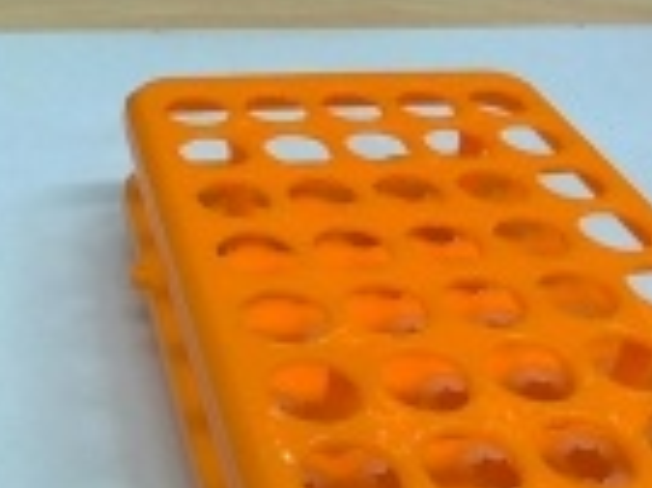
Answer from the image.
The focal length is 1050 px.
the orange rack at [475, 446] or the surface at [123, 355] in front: orange rack at [475, 446]
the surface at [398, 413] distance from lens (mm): 198
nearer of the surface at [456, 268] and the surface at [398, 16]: surface at [456, 268]
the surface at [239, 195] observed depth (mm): 259
